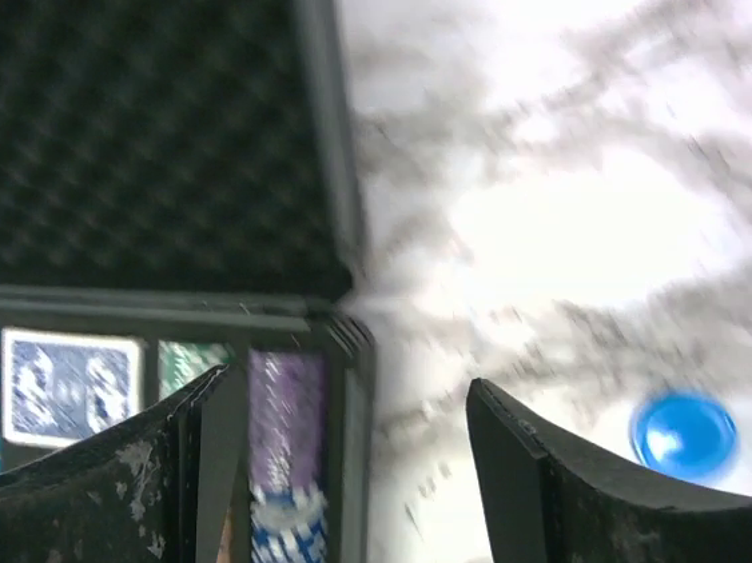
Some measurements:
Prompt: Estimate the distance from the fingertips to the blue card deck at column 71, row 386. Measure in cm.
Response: ~21.7 centimetres

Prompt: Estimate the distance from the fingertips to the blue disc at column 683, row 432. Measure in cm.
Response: ~21.9 centimetres

